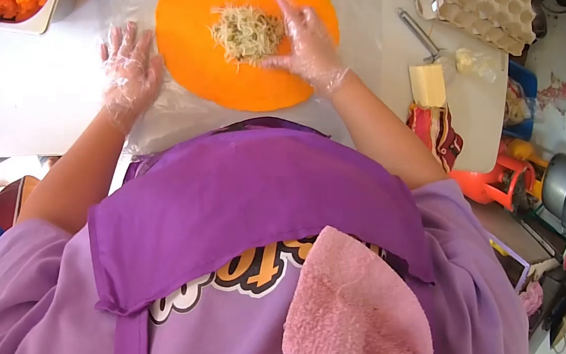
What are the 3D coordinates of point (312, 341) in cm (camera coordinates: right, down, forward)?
(1.3, 6.0, 10.4)

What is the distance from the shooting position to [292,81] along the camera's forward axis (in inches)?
19.57

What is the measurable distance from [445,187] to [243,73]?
335mm

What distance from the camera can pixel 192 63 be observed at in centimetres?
44.9

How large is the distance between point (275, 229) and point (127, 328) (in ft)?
0.30

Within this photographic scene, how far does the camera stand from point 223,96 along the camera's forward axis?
0.48 metres

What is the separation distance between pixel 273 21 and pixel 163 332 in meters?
0.46

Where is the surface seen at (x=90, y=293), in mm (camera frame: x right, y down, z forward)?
(-107, 66, 145)

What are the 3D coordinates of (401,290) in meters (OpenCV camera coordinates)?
(0.057, 0.050, 0.132)

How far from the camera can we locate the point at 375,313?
0.440 ft

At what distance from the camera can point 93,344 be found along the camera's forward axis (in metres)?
0.12

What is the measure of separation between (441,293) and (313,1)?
46.6cm

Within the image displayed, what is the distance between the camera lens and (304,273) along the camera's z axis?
0.12m

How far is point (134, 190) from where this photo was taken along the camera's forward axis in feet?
0.64

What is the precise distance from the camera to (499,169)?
3.837ft

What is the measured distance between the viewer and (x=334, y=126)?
53.3cm

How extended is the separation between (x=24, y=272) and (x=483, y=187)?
4.793ft
